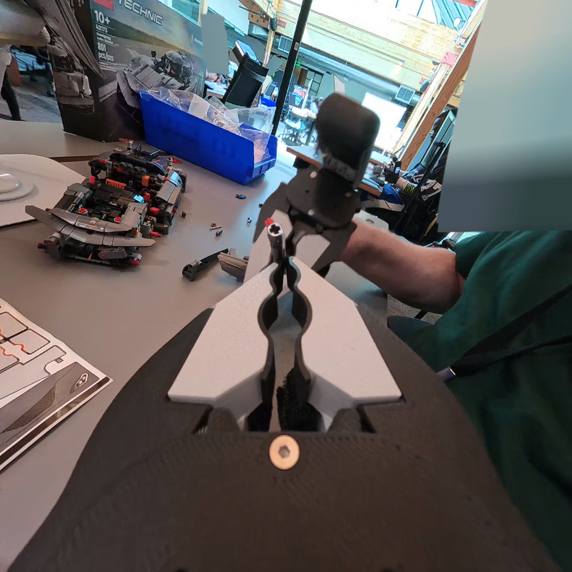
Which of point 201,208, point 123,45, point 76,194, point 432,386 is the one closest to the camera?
point 432,386

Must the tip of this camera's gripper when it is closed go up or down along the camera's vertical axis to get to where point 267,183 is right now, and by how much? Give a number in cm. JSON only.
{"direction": "up", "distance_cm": 27.2}

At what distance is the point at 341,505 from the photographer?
4.2cm

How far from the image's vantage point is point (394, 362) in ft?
0.238

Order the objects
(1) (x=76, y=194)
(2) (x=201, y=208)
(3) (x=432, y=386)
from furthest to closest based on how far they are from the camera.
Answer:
(2) (x=201, y=208), (1) (x=76, y=194), (3) (x=432, y=386)

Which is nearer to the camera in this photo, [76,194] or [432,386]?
[432,386]

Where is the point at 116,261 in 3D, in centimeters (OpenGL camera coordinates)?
(-18.2, 2.7, -25.8)

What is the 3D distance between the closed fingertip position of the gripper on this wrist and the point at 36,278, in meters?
0.242

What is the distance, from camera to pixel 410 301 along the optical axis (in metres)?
0.400

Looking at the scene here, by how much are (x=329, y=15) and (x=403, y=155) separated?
3685 millimetres

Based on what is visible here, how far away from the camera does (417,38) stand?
4.460 m

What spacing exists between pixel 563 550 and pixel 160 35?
36.12 inches

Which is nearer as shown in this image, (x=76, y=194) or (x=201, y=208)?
(x=76, y=194)

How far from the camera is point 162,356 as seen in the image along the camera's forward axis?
75 millimetres

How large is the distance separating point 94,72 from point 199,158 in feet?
0.712

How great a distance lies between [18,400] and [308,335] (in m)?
0.201

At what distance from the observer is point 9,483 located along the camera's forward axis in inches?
5.03

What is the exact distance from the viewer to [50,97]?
2.741 metres

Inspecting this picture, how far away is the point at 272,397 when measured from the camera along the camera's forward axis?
0.208 meters

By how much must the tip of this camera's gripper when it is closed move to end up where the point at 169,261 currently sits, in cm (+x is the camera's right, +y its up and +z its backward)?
(-14.5, 1.5, -14.9)

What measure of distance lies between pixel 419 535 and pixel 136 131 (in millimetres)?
779

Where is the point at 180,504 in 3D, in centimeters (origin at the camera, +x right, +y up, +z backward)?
(-1.9, -3.9, -4.3)

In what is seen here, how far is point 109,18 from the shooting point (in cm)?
42.6

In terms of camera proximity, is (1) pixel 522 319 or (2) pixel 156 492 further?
(1) pixel 522 319

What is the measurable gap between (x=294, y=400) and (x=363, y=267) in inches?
8.94

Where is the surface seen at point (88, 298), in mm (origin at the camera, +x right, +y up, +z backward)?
(-185, -12, -225)

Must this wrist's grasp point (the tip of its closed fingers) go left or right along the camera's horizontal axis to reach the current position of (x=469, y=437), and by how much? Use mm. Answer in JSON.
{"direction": "right", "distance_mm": 42}
